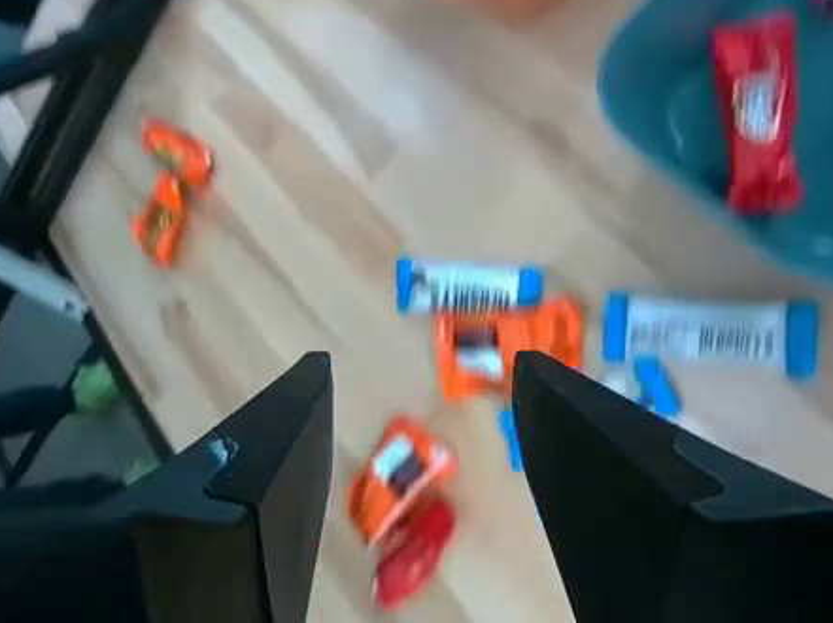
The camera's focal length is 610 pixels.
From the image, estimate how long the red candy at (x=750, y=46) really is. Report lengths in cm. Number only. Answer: 9.2
